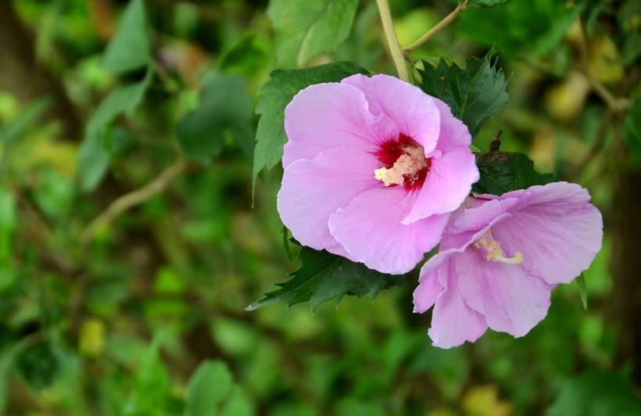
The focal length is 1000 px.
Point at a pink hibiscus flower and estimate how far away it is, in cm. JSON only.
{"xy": [373, 170], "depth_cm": 42.3}
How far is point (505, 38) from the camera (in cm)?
54.7
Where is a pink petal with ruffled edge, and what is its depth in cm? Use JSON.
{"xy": [553, 231], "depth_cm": 41.1}
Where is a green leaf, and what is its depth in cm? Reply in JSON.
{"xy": [327, 281], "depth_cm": 41.9}
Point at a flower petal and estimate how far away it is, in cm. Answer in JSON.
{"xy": [385, 230], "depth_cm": 40.5}
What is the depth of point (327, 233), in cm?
41.2
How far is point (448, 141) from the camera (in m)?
0.39
